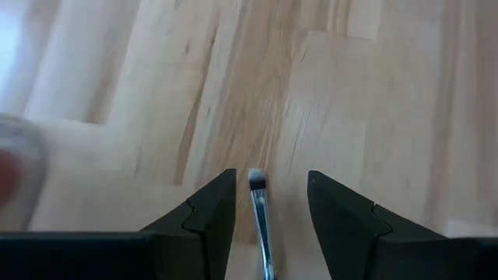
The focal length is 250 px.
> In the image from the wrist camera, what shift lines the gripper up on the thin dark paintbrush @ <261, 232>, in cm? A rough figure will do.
0 centimeters to the left; 3 centimeters down
